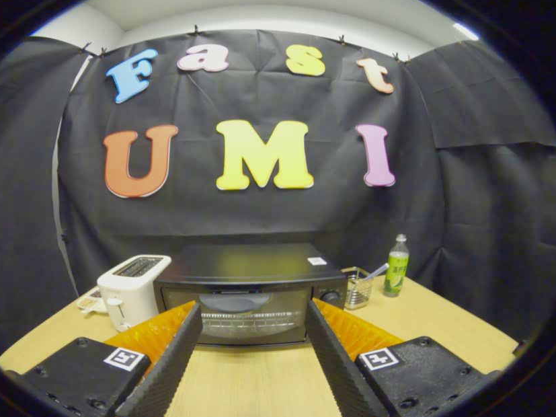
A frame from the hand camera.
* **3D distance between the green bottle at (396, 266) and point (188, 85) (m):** 1.049
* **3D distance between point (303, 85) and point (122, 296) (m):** 1.035
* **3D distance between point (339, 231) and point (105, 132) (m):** 1.061
